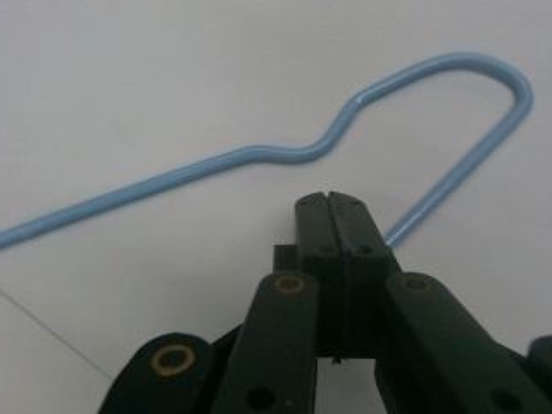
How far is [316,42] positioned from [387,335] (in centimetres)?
10.4

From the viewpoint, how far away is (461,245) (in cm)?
10.7

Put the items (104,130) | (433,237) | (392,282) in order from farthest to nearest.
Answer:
(104,130) → (433,237) → (392,282)

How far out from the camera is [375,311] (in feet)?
0.228

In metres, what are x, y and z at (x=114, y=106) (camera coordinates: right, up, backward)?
(-0.057, 0.036, -0.134)

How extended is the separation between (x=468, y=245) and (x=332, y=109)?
6.0 cm

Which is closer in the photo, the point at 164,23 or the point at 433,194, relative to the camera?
the point at 433,194

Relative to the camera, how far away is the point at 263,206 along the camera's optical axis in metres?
0.118

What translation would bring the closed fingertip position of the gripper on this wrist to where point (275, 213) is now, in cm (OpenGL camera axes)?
(-1.4, 0.4, -0.5)

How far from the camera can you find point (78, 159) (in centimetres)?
13.1

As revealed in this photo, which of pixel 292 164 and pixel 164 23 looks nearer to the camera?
pixel 292 164

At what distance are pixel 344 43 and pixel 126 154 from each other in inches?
3.30

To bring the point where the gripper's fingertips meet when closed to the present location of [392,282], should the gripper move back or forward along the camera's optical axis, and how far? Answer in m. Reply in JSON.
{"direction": "back", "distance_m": 0.046}

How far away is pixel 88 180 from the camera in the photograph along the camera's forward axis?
12.8 centimetres

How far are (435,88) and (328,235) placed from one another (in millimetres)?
75

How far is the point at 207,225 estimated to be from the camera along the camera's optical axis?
0.391 ft

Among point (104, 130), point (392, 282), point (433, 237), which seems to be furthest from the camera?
point (104, 130)

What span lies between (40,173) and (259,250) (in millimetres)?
81

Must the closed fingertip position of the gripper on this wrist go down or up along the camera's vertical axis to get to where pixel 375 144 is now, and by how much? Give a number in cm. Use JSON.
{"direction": "up", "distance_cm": 2.6}

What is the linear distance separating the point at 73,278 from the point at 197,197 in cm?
4.6

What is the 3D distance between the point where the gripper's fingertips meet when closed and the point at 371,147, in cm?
3.1

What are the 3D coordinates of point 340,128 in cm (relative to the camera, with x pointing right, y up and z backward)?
(2.1, 2.5, -12.1)

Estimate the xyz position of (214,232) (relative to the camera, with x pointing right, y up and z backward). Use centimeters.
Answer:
(-1.9, -0.8, -11.8)

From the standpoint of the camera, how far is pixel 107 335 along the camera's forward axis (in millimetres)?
114

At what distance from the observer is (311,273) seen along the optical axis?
0.232ft

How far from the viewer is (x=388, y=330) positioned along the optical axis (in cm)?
6.5

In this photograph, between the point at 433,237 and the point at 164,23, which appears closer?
the point at 433,237
